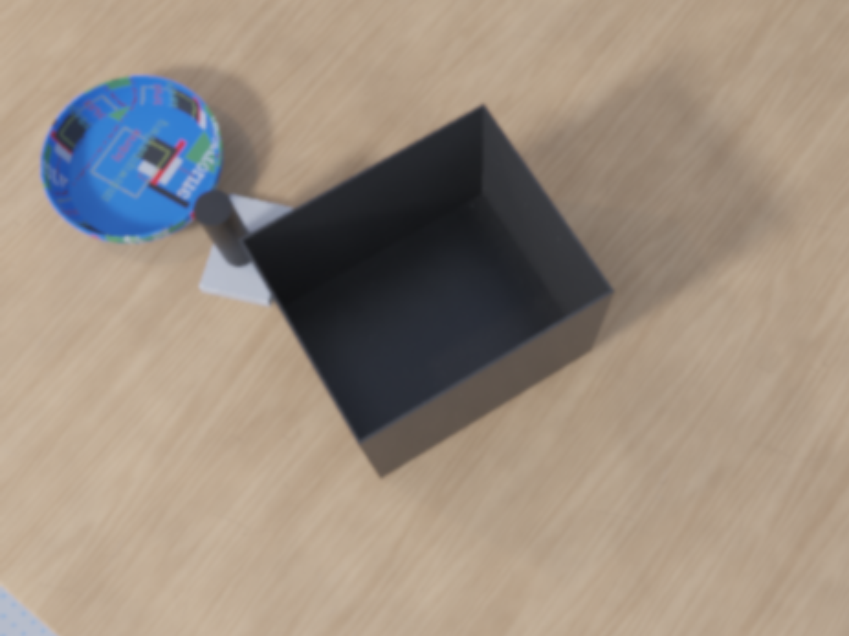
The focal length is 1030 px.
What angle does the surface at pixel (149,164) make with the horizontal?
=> Approx. 0 degrees.
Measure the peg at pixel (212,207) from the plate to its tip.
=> Approx. 6.4 cm.
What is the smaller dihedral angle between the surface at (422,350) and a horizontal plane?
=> Approx. 0 degrees.
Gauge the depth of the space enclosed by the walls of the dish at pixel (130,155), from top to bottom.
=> Approx. 2.0 cm.
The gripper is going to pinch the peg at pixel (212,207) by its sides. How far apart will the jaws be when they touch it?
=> Approx. 2.1 cm.
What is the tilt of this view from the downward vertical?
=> Approx. 17 degrees.
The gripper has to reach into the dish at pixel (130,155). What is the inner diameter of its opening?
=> Approx. 10.2 cm.
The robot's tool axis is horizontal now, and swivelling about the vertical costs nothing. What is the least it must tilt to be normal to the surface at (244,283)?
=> Approx. 90 degrees.
